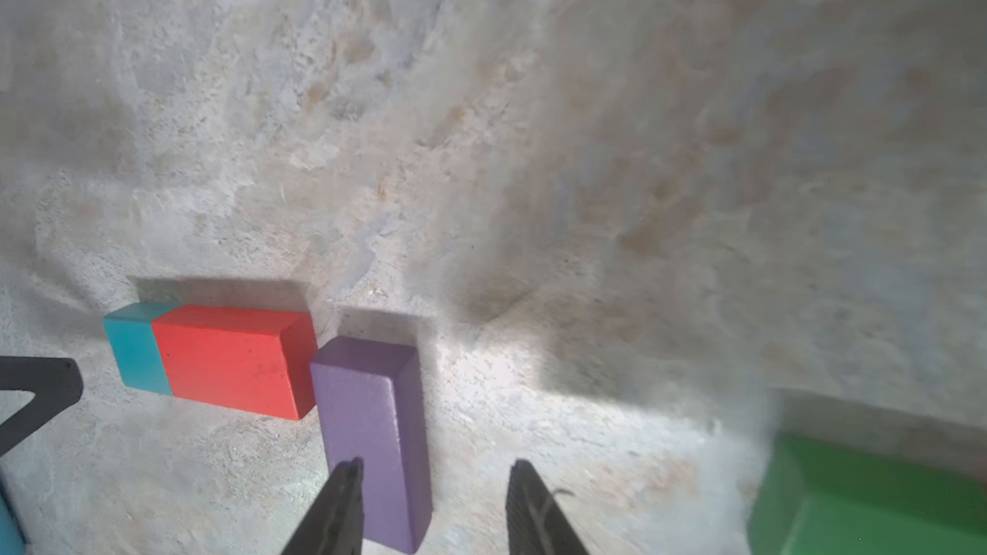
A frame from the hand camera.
Is the purple block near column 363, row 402 left or right of the robot hand? Reply in plain English.
Left!
Distance the end effector must still advance to come level with the purple block? Reply in plain English.
About 25 mm.
